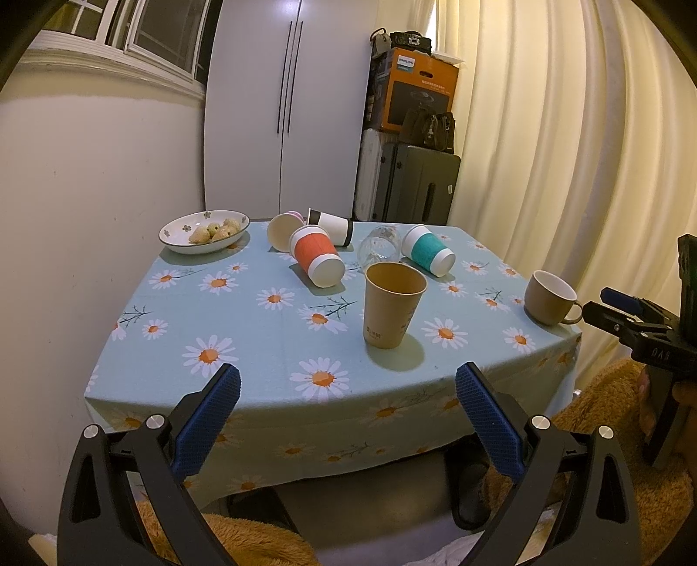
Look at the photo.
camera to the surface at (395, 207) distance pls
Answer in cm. 138.5 cm.
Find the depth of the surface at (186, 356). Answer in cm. 26.4 cm.
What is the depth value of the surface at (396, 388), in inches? 10.7 in.
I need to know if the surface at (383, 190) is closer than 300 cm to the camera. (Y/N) Y.
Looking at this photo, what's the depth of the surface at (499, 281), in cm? 51.3 cm.
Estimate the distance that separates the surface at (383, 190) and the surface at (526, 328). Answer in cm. 127.6 cm.
